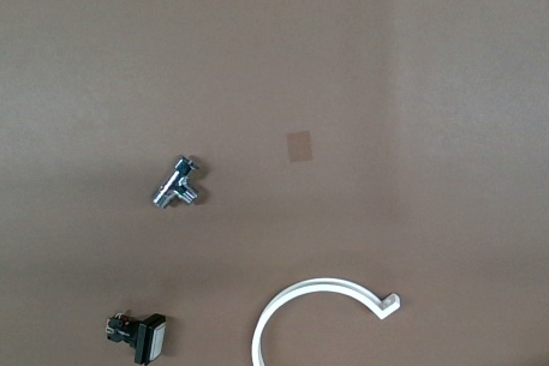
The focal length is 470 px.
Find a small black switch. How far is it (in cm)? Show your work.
Location: (139, 335)
Endpoints: (135, 318), (135, 361)
Size in the image = 361 − 318 = 43 px
Physical size ≈ 4.8 cm
Depth = focal length × physical size / size in the image = 470 × 4.8 / 43 = 52.5 cm
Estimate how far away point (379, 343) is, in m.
0.53
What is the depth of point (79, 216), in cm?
50.8
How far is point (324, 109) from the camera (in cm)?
46.8
